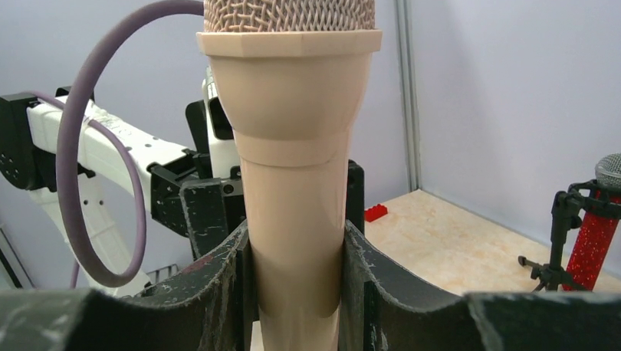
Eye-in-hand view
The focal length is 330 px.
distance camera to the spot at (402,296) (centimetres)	6.9
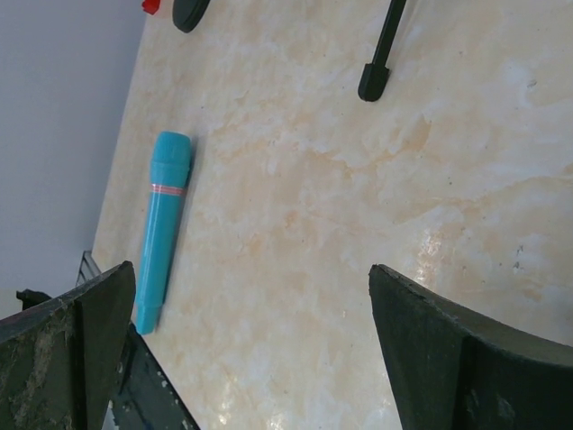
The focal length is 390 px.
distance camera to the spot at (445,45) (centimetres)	22.1
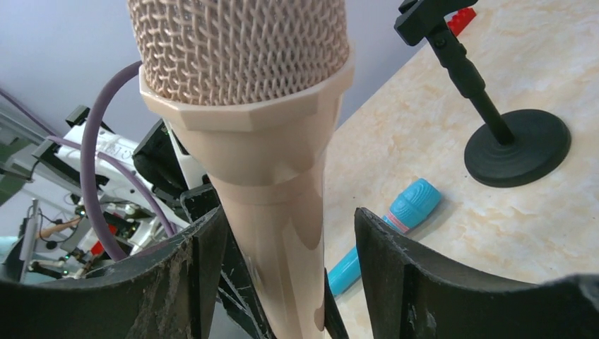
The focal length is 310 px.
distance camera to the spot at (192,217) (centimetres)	19.1
